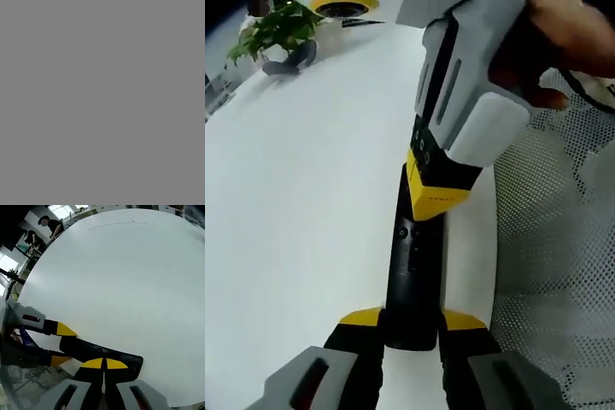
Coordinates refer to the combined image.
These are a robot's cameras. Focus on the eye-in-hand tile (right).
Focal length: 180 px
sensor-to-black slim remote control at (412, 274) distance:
0.126 meters
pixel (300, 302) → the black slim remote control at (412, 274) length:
0.103 meters
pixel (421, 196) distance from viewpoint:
0.091 meters
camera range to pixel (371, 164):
0.176 meters
